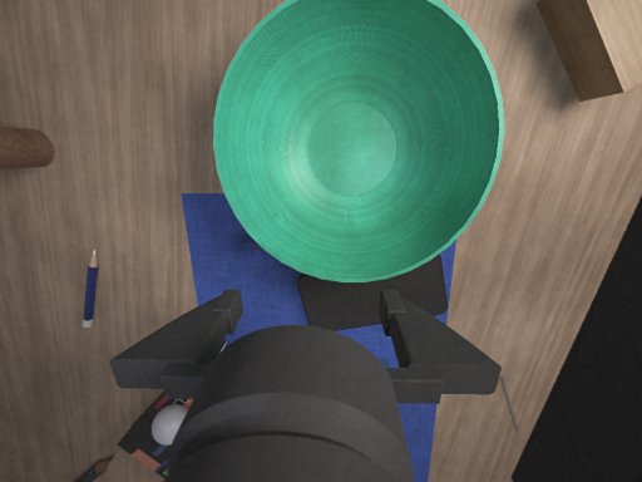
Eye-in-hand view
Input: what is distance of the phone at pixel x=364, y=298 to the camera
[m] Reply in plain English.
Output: The phone at pixel x=364, y=298 lies at roughly 0.307 meters from the camera.
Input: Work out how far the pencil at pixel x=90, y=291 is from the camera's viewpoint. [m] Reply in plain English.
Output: The pencil at pixel x=90, y=291 lies at roughly 0.338 meters from the camera.
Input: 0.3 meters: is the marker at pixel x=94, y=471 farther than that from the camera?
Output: yes
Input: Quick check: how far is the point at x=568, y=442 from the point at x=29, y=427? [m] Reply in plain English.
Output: The Euclidean distance from the point at x=568, y=442 to the point at x=29, y=427 measures 0.991 meters.
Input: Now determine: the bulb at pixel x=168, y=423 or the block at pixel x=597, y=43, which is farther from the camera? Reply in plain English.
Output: Given the bulb at pixel x=168, y=423 and the block at pixel x=597, y=43, the farther one from the lens is the bulb.
